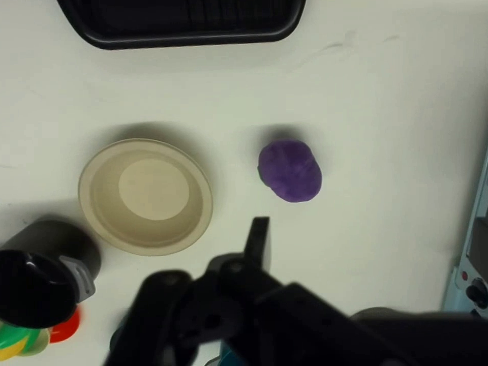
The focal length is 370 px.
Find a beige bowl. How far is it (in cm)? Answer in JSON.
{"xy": [146, 197], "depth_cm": 48.7}
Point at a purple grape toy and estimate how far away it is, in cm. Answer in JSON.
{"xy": [288, 166], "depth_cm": 42.7}
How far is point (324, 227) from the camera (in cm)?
53.5
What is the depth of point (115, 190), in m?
0.476
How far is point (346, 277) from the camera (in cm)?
57.5
